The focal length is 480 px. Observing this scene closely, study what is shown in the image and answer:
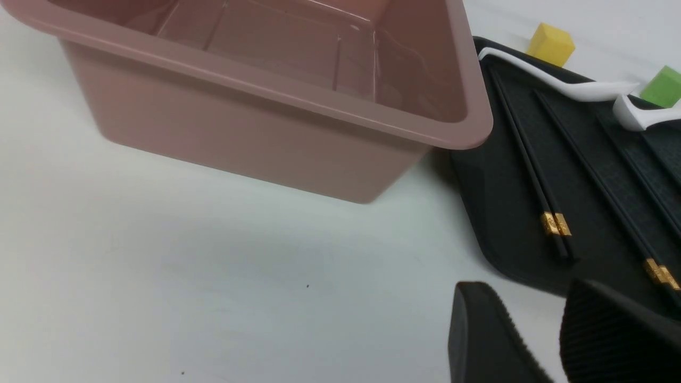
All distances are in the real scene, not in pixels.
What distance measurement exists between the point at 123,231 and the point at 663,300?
0.341 metres

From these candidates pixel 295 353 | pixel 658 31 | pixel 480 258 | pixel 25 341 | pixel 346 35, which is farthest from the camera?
pixel 658 31

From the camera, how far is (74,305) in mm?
206

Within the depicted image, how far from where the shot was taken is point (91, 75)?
22.0 centimetres

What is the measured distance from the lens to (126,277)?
0.727 feet

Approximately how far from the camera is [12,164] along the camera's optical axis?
24.1 cm

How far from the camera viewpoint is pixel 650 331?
0.094m

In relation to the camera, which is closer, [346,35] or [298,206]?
[298,206]

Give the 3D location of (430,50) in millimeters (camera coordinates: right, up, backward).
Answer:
(59, 99, -324)

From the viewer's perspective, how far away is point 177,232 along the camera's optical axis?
24.6 cm

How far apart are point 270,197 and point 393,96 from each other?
0.137m

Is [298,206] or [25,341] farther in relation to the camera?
[298,206]

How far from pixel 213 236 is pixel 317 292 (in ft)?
0.203

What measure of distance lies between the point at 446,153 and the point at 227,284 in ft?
0.670

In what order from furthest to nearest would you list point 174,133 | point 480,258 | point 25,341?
point 480,258 > point 174,133 > point 25,341

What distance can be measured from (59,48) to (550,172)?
1.198ft

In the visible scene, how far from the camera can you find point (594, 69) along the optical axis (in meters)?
0.574

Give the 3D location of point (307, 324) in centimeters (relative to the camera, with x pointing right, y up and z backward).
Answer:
(-1.7, -6.2, -23.5)

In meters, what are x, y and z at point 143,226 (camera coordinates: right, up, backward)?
(-0.100, -0.015, -0.242)

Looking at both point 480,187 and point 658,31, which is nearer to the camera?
point 480,187

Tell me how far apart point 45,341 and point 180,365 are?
53mm

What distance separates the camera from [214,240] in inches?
9.82

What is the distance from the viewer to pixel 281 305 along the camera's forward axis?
9.34 inches
